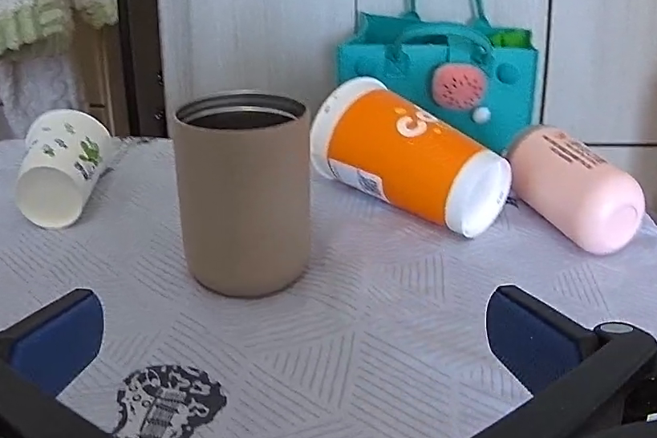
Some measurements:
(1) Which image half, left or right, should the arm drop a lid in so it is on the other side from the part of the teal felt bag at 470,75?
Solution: left
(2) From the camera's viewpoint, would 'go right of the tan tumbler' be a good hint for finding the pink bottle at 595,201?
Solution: yes
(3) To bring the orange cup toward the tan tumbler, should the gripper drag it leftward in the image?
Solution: yes
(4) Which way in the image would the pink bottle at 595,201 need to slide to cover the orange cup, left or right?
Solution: left
